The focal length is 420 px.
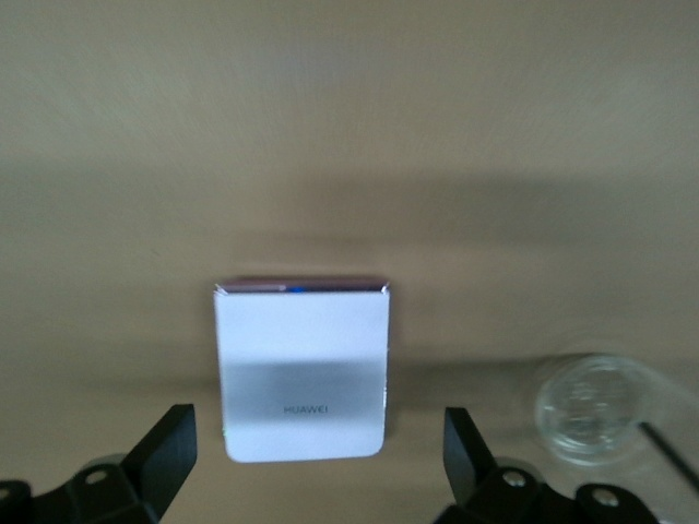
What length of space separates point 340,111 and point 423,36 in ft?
0.143

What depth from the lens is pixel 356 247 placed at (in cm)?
18.8

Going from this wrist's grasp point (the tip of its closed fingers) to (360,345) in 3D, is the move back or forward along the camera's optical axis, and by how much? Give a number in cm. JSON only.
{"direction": "forward", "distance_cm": 2.7}

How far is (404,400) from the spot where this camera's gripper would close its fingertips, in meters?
0.059

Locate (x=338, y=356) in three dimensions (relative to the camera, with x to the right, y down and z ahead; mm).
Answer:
(-6, 42, 191)

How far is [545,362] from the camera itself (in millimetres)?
205

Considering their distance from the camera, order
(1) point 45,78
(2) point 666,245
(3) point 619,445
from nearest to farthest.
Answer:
1. (1) point 45,78
2. (2) point 666,245
3. (3) point 619,445

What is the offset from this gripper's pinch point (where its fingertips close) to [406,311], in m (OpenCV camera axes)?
(0.036, -0.037, 0.033)

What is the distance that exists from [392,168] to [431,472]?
0.518ft

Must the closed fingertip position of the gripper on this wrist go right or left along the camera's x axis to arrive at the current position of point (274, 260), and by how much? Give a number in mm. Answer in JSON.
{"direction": "left", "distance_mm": 24}

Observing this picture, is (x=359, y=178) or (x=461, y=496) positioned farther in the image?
(x=359, y=178)

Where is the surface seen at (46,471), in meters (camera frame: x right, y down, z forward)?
(-0.155, 0.105, 0.212)

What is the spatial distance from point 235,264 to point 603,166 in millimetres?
166

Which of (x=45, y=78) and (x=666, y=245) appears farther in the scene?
(x=666, y=245)

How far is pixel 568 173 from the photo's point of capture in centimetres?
18.2

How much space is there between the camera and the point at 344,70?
16.8 cm

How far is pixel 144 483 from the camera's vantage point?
11.3 centimetres

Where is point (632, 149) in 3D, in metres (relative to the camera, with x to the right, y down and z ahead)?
(0.121, -0.049, 0.180)

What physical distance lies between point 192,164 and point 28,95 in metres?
0.067

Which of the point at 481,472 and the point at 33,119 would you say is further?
the point at 33,119

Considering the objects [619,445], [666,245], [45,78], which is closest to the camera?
[45,78]

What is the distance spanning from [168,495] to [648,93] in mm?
233

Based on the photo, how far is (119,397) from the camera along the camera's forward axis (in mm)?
203

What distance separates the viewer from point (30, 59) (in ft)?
0.533

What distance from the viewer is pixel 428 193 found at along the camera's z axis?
0.182 m

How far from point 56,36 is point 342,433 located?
205 millimetres

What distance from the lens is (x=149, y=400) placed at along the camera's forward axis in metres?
0.205
